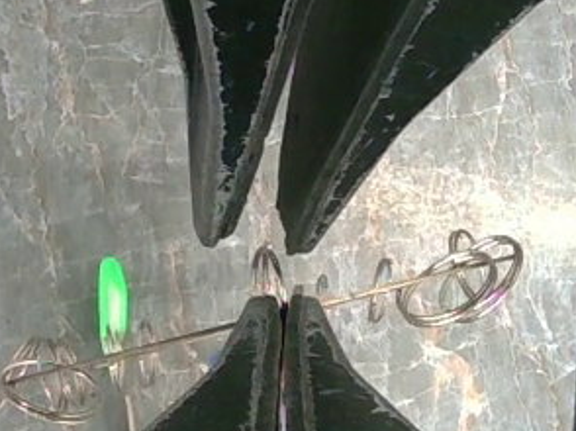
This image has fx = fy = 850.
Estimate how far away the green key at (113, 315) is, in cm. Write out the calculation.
True size: about 3.7 cm
Edge pixels: (113, 257), (113, 351)
Size in the image = 351 - 257 = 94 px
Distance from the camera = focal length * true size / size in the image = 850 * 3.7 / 94 = 33.5 cm
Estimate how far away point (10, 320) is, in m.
0.334
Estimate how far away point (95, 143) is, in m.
0.349
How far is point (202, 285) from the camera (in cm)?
34.4
